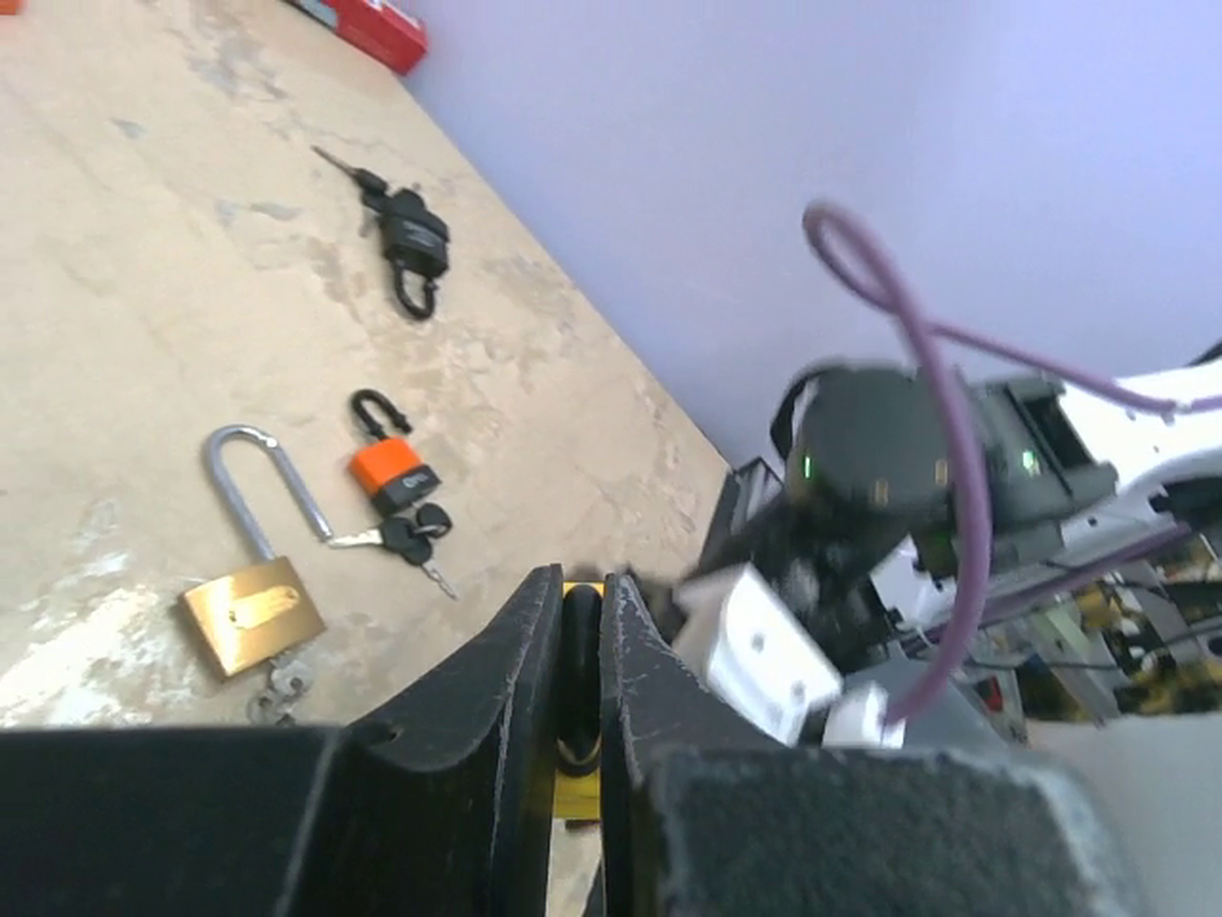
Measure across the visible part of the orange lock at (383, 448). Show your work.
Physical size ≈ 4.0 cm
Opposite edges: (348, 468), (403, 438)
Size in the image = √((403 - 348)² + (468 - 438)²) = 63 px
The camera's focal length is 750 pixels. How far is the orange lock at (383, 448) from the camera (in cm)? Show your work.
Distance from the camera = focal length · physical size / size in the image = 750 · 4.0 / 63 = 47.6 cm
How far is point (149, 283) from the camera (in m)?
0.422
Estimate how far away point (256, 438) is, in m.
0.419
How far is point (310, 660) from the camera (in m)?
0.381
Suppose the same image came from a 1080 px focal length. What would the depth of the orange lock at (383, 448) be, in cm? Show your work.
Distance from the camera = focal length · physical size / size in the image = 1080 · 4.0 / 63 = 68.6 cm
